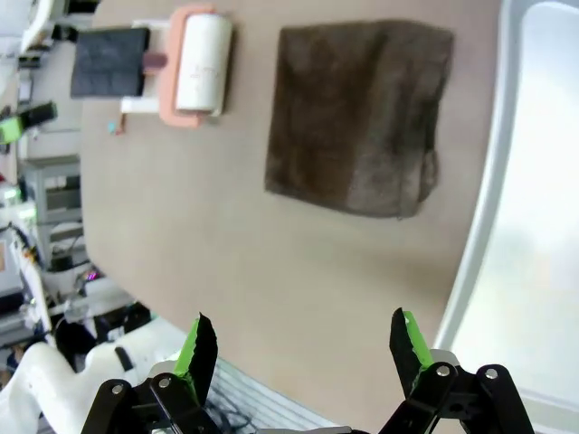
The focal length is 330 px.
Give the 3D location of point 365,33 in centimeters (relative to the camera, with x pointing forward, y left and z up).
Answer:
(24.2, -6.3, 16.0)

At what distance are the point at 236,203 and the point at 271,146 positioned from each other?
8.6 cm

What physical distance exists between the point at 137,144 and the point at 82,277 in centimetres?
182.6

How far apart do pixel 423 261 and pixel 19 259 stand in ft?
8.65

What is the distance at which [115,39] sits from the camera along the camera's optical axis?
0.933 ft

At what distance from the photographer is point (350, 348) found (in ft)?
1.04

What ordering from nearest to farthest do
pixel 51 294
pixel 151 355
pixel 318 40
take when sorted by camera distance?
pixel 318 40, pixel 151 355, pixel 51 294

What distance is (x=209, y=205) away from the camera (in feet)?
1.31

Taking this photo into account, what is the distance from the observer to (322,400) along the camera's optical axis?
0.35 m

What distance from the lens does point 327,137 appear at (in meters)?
0.28

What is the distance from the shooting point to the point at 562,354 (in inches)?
7.54

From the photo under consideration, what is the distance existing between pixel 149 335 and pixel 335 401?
475mm

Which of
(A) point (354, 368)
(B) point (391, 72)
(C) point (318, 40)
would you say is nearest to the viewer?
(B) point (391, 72)

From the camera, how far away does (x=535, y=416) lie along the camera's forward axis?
19.1 centimetres

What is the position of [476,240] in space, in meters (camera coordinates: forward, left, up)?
(0.210, -0.132, -0.012)

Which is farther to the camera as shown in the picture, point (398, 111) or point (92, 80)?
point (92, 80)

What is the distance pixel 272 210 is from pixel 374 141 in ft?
0.45

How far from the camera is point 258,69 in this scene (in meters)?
0.32

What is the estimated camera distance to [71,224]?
5.899 ft

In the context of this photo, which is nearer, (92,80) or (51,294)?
(92,80)

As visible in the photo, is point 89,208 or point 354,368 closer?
point 354,368

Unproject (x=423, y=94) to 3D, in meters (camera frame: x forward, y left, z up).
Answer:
(0.224, -0.102, 0.098)

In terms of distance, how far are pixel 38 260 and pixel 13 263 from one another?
0.94m
